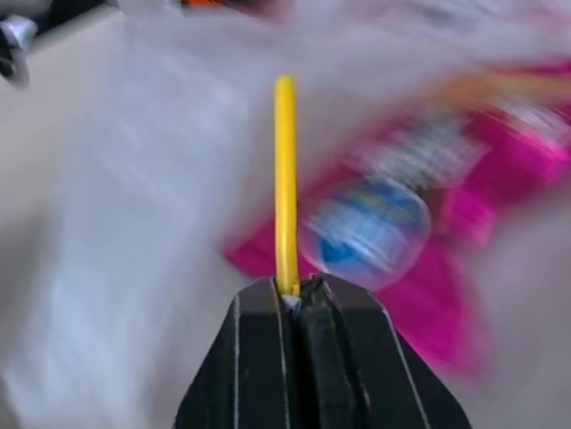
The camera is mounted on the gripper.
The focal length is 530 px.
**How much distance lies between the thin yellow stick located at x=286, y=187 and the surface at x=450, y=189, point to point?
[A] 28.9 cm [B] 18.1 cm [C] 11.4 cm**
C

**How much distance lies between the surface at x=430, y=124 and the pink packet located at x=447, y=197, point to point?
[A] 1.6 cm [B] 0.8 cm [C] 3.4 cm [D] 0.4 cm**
C

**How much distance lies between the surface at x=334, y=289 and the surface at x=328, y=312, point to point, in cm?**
0.7 cm.

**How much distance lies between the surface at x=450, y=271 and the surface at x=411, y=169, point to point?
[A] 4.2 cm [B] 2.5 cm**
A

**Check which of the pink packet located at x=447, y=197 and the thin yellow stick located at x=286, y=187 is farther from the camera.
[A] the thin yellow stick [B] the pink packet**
B

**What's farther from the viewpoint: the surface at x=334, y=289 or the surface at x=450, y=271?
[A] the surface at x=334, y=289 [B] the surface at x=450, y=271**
B

